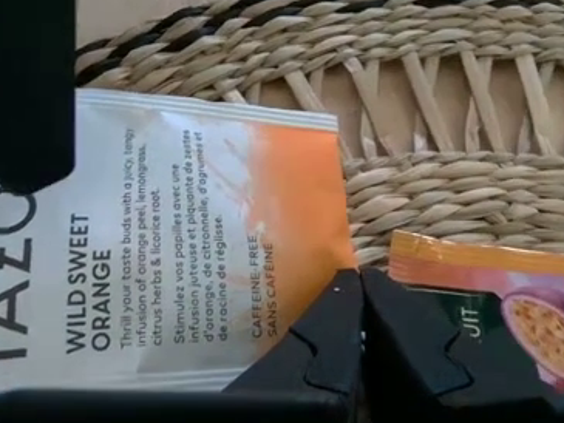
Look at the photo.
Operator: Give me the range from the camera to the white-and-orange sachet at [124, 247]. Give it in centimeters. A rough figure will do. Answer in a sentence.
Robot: The distance between the lens and the white-and-orange sachet at [124, 247] is 9 centimeters.
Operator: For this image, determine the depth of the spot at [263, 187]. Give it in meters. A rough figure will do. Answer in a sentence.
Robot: From where the picture was taken, the spot at [263, 187] is about 0.10 meters away.
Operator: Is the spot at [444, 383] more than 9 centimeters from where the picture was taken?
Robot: No
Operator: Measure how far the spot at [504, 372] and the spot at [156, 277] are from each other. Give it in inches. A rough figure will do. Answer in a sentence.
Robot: The straight-line distance between the spot at [504, 372] and the spot at [156, 277] is 2 inches.
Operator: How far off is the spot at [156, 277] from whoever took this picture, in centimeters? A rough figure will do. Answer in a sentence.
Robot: The distance from the camera to the spot at [156, 277] is 9 centimeters.
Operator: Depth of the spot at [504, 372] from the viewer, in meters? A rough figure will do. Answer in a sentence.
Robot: The spot at [504, 372] has a depth from the camera of 0.06 meters.
